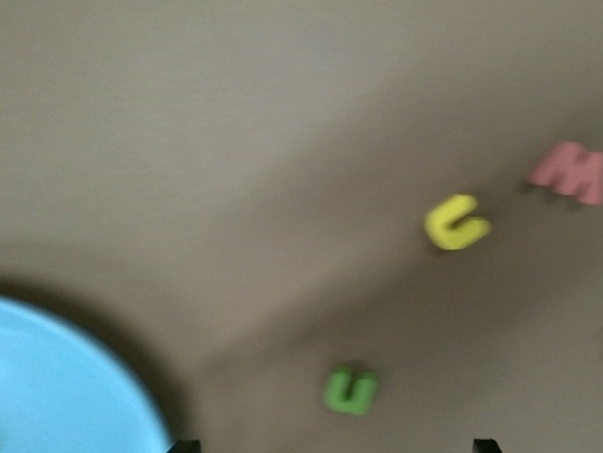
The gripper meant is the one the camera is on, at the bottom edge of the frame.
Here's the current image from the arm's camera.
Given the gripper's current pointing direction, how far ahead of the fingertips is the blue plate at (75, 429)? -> ~7.9 centimetres.
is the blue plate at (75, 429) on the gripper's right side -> No.
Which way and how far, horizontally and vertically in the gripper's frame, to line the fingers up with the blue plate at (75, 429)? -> Left 14.7 centimetres, down 2.8 centimetres.
